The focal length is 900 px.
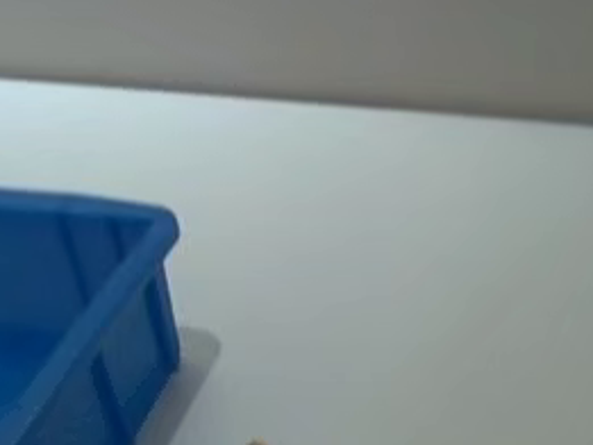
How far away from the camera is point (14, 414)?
11.20 inches

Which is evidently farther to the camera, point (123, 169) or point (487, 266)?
point (123, 169)

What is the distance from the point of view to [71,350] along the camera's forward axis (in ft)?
1.01

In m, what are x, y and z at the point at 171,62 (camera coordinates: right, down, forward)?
(-0.083, -0.107, 0.636)

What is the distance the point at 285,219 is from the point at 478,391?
167mm

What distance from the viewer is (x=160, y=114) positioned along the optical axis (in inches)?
24.10

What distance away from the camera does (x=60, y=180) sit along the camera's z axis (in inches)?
21.65

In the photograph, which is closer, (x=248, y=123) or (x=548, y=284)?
(x=548, y=284)

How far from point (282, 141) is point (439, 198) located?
0.12 m

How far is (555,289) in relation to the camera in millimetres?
423

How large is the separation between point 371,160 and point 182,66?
168mm

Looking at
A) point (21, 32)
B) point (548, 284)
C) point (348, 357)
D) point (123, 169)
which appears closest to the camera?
point (348, 357)

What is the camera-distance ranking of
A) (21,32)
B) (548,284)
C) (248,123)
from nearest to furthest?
(548,284), (248,123), (21,32)

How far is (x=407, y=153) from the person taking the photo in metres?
0.55

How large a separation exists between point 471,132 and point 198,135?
0.17 m

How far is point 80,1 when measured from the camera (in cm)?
63.2

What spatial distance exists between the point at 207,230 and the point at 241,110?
0.14 m

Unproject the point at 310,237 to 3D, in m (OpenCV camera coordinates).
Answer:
(0.008, 0.008, 0.479)

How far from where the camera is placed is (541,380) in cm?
37.3

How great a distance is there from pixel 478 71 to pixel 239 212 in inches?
7.26

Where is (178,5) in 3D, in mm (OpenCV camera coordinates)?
(-75, -139, 611)

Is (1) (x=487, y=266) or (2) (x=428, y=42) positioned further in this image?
(2) (x=428, y=42)

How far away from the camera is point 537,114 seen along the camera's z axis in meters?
0.57
